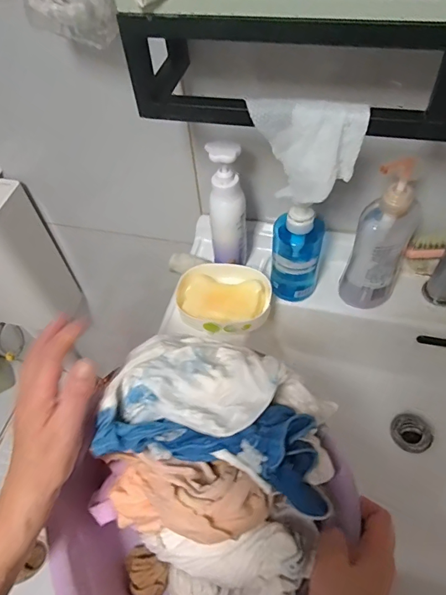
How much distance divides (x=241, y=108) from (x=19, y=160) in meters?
0.73

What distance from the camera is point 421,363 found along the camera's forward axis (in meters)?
0.66

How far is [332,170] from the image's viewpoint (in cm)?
43.4

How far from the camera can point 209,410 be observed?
13.65 inches

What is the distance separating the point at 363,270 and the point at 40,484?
45.3 centimetres

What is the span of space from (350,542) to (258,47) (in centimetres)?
61.7

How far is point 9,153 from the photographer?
3.083 feet

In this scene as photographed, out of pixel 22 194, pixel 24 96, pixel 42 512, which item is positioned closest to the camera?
pixel 42 512

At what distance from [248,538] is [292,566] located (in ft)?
0.14

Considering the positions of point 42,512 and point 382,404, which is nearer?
point 42,512

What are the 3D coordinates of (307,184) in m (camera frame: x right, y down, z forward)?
(0.091, -0.121, 0.454)

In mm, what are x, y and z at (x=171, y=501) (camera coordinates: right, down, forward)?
(-42, 167, 350)

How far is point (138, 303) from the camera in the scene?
1825 mm

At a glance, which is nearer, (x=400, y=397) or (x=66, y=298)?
(x=400, y=397)

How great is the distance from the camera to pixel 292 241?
1.924ft

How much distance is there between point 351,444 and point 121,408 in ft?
1.50

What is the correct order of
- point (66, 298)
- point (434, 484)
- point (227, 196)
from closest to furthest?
1. point (227, 196)
2. point (434, 484)
3. point (66, 298)

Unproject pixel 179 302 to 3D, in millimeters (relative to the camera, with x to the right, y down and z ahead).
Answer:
(-66, 7, 637)

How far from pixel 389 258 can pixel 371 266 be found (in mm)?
25

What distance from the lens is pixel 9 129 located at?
906 millimetres

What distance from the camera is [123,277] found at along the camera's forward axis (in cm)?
178.8

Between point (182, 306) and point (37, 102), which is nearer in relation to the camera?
point (182, 306)

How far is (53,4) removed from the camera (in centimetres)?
44.8
